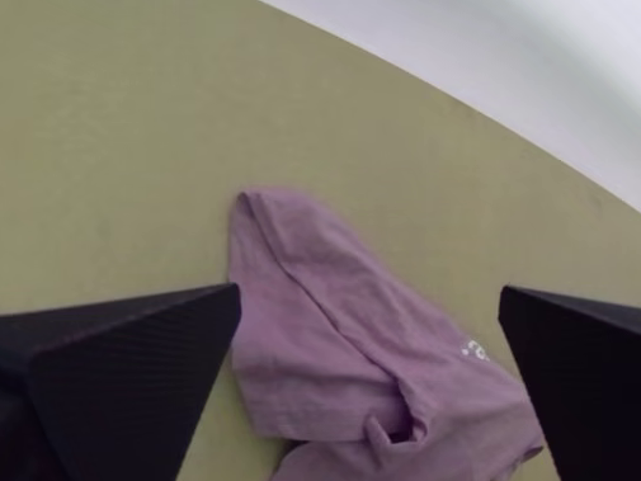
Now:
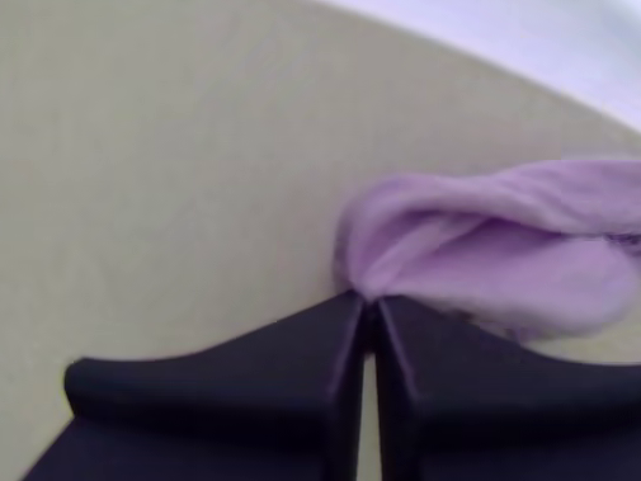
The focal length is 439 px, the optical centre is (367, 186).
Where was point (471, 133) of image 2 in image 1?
[442, 170]
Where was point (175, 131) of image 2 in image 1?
[177, 121]
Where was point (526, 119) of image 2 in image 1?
[497, 166]
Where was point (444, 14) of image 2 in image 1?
[435, 62]
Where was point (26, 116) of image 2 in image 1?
[48, 81]
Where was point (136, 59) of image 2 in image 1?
[153, 53]
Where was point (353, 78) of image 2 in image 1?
[341, 103]
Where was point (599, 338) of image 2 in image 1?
hidden
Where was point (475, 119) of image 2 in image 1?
[448, 158]
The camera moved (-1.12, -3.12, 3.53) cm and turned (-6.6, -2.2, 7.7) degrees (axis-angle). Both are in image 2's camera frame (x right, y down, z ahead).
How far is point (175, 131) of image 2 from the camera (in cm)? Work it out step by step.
Match in image 1: (177, 121)
Lens distortion: too large to triangulate
Estimated depth ≈ 30.0 cm
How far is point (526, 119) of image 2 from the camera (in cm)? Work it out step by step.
Match in image 1: (497, 166)
Lens distortion: too large to triangulate
Estimated depth ≈ 49.3 cm
